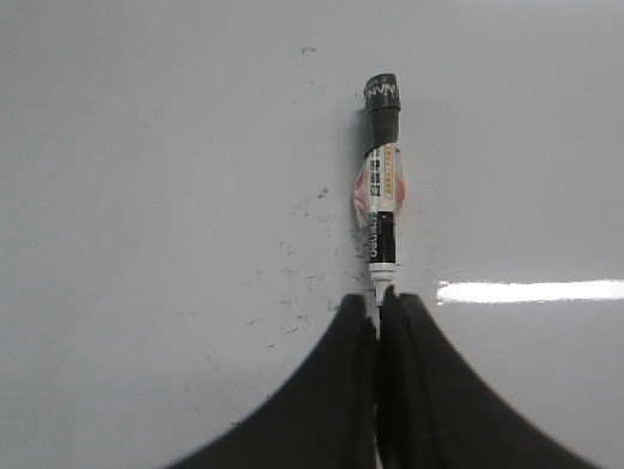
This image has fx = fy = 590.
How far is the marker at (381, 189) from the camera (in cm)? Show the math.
Physical size: about 1.7 cm
Opposite edges: (369, 189), (399, 189)
Apparent size = 399 - 369 = 30 px
Depth = focal length * physical size / apparent size = 590 * 1.7 / 30 = 33.4 cm
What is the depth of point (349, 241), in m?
0.343
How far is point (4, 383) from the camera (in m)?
0.328
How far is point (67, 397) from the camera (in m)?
0.326
